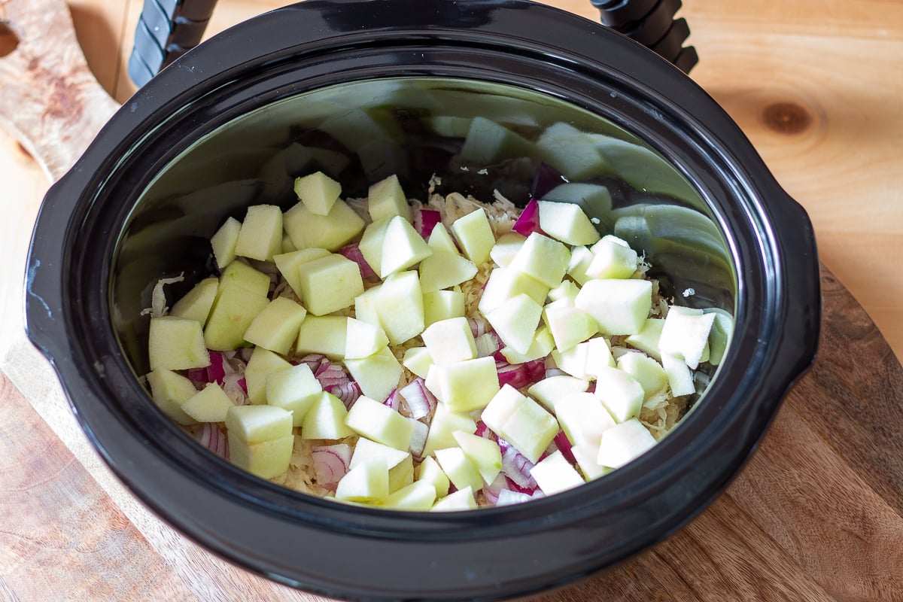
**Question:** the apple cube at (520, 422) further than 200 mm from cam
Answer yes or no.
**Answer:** yes

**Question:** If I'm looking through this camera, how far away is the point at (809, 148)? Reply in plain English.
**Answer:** The depth at the point at (809, 148) is 606 mm.

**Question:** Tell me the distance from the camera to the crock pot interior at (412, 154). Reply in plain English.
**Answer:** Judging by eye, the crock pot interior at (412, 154) is 519 mm from the camera.

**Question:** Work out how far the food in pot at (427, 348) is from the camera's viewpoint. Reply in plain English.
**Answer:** Measured from the camera, the food in pot at (427, 348) is 477 mm away.

